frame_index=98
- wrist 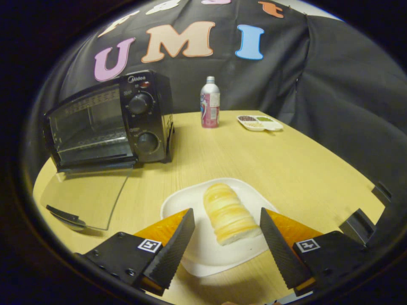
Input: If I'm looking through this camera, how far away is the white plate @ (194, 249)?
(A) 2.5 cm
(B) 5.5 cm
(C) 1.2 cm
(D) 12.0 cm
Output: (D)
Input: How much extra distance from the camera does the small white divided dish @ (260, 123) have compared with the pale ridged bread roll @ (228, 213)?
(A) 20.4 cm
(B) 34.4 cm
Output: (B)
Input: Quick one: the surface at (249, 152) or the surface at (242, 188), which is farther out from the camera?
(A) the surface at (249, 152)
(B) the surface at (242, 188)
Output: (A)
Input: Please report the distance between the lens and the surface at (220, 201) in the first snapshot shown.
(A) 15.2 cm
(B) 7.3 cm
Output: (A)
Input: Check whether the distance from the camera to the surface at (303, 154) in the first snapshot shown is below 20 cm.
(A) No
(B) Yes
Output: (A)
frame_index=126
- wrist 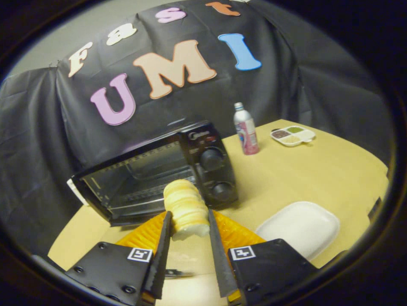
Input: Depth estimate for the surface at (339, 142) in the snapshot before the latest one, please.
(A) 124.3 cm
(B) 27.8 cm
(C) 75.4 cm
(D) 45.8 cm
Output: (D)
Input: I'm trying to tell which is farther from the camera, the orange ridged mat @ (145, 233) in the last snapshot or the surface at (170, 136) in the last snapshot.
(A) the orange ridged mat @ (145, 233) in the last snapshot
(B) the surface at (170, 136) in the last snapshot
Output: (B)
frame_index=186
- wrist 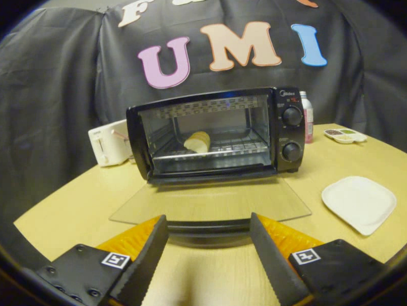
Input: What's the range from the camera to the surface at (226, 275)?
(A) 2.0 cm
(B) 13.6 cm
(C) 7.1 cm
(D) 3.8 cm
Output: (B)
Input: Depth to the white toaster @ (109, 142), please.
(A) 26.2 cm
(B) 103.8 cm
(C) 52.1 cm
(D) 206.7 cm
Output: (C)
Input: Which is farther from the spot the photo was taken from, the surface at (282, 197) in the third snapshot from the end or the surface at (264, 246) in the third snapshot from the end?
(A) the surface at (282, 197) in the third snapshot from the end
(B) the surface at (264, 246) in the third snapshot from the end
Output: (A)
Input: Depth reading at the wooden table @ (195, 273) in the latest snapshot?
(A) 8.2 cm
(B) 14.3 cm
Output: (B)
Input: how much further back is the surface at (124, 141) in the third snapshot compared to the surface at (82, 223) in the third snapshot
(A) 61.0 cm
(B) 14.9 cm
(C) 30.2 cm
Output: (C)
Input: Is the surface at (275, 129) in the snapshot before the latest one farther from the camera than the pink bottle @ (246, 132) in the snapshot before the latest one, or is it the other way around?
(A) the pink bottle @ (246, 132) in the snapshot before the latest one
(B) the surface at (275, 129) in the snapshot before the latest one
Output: (B)
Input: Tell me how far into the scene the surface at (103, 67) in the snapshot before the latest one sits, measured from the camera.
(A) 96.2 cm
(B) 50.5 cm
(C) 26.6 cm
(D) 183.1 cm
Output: (B)
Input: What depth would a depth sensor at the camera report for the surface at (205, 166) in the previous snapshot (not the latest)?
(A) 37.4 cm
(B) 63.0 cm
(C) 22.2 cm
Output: (C)
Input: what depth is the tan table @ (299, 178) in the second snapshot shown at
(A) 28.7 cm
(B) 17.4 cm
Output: (A)
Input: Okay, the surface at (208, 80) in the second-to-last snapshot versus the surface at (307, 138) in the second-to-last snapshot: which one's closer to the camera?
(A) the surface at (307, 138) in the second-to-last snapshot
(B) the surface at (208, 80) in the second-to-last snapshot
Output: (A)
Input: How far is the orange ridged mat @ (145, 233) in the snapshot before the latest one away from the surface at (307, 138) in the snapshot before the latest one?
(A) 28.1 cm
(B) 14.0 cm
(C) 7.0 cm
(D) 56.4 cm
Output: (D)
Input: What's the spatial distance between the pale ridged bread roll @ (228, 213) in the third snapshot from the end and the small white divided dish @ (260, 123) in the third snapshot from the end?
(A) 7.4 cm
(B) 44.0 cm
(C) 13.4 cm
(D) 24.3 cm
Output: (B)
